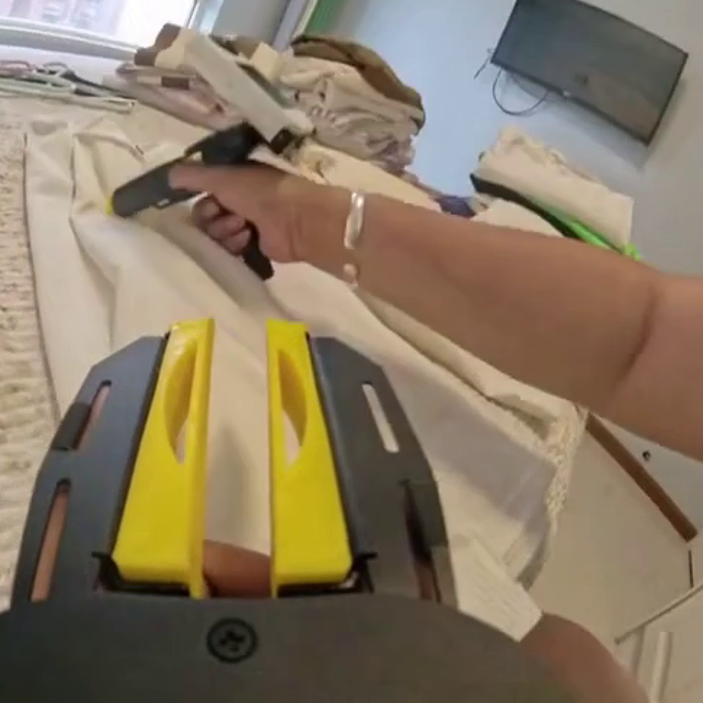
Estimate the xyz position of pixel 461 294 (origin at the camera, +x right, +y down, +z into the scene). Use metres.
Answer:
(0.065, -0.032, 0.238)

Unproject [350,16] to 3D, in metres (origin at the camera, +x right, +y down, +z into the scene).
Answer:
(0.122, -2.227, 2.215)

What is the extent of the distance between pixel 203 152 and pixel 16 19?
238.5 centimetres

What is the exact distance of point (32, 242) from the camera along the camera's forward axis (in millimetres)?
241

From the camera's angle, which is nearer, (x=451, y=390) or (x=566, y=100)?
(x=451, y=390)

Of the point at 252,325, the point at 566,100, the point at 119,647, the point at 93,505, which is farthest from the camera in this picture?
the point at 566,100

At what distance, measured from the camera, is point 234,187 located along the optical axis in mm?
269

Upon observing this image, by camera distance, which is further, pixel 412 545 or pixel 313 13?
pixel 313 13

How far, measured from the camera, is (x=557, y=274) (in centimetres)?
21.5

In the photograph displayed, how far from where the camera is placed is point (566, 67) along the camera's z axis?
1623 millimetres

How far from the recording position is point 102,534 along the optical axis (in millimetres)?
57

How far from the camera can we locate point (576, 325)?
0.215 meters

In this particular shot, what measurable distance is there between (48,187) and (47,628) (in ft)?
1.351

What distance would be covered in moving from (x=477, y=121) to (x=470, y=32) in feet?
1.777

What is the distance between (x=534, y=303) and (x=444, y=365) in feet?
0.635

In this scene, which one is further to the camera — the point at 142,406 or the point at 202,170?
the point at 202,170

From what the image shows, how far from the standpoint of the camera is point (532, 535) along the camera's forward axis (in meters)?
0.259

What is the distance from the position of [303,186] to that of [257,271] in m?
0.092

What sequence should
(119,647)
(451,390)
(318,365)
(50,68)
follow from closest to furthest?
1. (119,647)
2. (318,365)
3. (451,390)
4. (50,68)

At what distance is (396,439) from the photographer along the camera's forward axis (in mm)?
89

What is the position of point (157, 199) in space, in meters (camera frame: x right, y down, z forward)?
(-0.153, -0.124, 0.288)

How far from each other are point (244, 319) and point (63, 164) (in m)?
0.289

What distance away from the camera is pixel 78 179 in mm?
317
